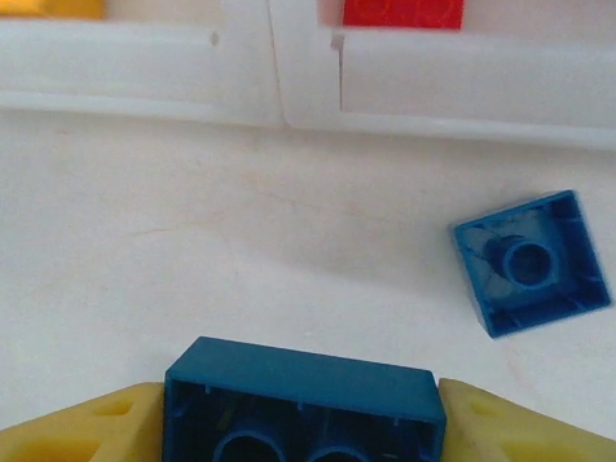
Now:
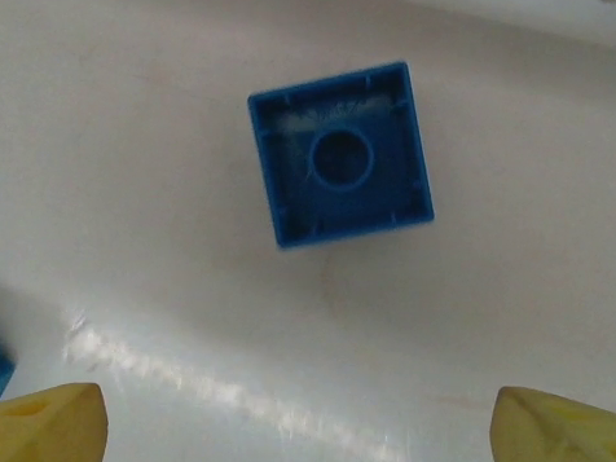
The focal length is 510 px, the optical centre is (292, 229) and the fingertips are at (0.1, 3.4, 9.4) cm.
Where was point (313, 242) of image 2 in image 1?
[519, 330]
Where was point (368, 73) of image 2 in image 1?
[544, 201]
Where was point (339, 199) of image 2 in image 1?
[530, 293]
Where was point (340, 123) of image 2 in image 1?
[523, 237]
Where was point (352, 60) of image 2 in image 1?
[510, 180]
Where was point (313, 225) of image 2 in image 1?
[515, 317]
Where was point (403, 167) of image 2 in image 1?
[569, 260]
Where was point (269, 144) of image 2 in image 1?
[470, 258]
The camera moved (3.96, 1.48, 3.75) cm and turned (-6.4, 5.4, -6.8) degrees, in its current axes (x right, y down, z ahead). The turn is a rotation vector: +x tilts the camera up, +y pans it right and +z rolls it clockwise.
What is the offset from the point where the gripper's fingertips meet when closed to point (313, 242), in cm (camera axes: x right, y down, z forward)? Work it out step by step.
Match in image 1: (519, 330)
Lens distortion: small
Without the rotation = (519, 330) rotated by (6.4, -5.4, 6.8) degrees = (451, 291)
Disparity in x = 451 − 313 = 138 px
Pixels from centre = 451 − 292 = 159 px
Depth = (focal length × move right − pixels from centre × move ahead) / disparity = (510 × 3.96 − 159 × 3.75) / 138 = (2019.6 − 596.25) / 138 = 1423.35 / 138 = 10.3 cm
Right of the camera = (x − centre x) × depth / focal length = (313 − 292) × 10.3 / 510 = 0.4 cm
Down from the camera = (y − centre y) × depth / focal length = (242 − 229) × 10.3 / 510 = 0.3 cm
Offset = (right, down, depth) − fingertips = (0.4, 0.3, 10.3) − (0.1, 3.4, 9.4) = (0.3, -3.1, 0.9) cm
Is that point where the fingertips would close? no
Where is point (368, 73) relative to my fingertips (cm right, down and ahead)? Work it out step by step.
Match in image 1: (544, 201)
Lens distortion: small
Without the rotation = (544, 201) rotated by (6.4, -5.4, 6.8) degrees = (493, 172)
Disparity in x = 493 − 368 = 125 px
Pixels from centre = 493 − 292 = 201 px
Depth = (focal length × move right − pixels from centre × move ahead) / disparity = (510 × 3.96 − 201 × 3.75) / 125 = (2019.6 − 753.75) / 125 = 1265.85 / 125 = 10.1 cm
Right of the camera = (x − centre x) × depth / focal length = (368 − 292) × 10.1 / 510 = 1.5 cm
Down from the camera = (y − centre y) × depth / focal length = (73 − 229) × 10.1 / 510 = -3.1 cm
Offset = (right, down, depth) − fingertips = (1.5, -3.1, 10.1) − (0.1, 3.4, 9.4) = (1.4, -6.5, 0.7) cm
Is that point where the fingertips would close? no
